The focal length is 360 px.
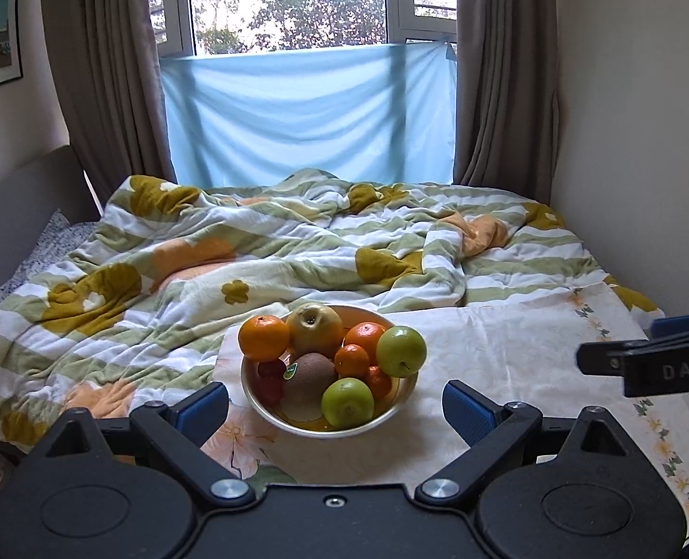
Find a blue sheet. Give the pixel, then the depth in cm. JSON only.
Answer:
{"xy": [306, 118], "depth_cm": 143.9}

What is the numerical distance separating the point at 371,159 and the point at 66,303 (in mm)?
1328

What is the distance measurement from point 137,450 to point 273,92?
5.117ft

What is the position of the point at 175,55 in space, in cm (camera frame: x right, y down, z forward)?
(-71.9, -99.6, 121.3)

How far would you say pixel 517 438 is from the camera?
7.6 cm

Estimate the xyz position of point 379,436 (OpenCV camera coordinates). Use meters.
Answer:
(0.037, 0.159, 0.340)

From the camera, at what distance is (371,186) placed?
130.0cm

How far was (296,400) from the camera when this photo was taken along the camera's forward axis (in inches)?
13.84

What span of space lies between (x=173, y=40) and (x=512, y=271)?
1.595 meters

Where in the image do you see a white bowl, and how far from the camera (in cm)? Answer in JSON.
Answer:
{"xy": [385, 418], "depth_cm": 32.2}

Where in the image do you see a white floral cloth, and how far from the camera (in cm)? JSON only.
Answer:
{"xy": [526, 343], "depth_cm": 43.5}

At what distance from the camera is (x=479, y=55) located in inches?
44.41

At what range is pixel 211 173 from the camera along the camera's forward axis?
1.540 metres

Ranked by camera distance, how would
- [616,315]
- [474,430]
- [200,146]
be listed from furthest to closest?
[200,146] > [616,315] > [474,430]

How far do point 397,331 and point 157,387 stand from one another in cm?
50.8

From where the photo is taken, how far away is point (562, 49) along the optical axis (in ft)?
3.321

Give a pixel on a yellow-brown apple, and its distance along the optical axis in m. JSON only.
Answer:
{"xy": [314, 324], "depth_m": 0.395}

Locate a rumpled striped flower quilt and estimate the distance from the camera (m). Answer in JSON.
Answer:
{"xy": [286, 252], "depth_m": 0.958}

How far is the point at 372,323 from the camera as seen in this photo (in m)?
0.412

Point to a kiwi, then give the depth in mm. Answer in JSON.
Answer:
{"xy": [308, 372], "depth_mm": 356}

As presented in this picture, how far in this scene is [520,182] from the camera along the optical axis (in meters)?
1.442

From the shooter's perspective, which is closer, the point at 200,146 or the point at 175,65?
the point at 175,65

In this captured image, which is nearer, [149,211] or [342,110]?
[149,211]
